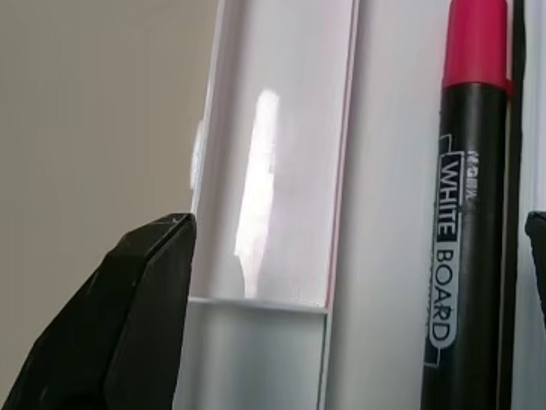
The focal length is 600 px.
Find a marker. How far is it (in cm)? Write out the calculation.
Pixel: (466, 217)
Opposite edges: (435, 215), (502, 217)
Size in the image = √((502 - 435)² + (217 - 215)²) = 67 px
Real size ≈ 1.7 cm
Distance = focal length × real size / size in the image = 600 × 1.7 / 67 = 15.2 cm
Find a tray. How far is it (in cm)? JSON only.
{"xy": [280, 142], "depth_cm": 16.4}
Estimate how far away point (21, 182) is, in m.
0.164
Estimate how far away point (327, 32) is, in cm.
17.0
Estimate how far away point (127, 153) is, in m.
0.166
